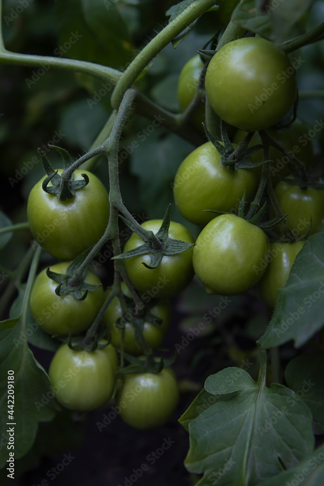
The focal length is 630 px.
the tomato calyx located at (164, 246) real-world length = 4 centimetres
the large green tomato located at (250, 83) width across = 4 centimetres
